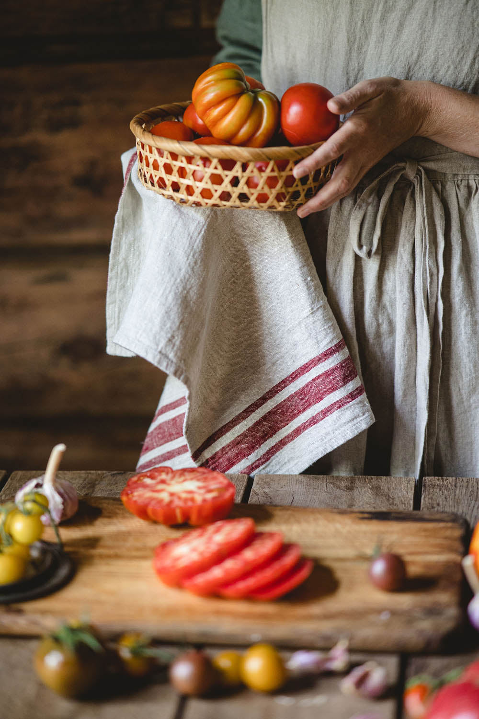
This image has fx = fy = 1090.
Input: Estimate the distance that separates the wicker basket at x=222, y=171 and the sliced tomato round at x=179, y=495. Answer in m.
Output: 0.326 meters
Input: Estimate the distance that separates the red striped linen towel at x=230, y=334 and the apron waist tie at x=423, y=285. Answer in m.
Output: 0.230 meters
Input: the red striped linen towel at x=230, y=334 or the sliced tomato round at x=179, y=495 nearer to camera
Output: the sliced tomato round
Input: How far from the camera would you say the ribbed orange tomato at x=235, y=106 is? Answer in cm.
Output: 111.2 centimeters
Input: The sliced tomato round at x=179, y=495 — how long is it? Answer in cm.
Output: 11.0 centimeters
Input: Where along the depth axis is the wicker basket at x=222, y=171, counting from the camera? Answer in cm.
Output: 109.2 centimeters
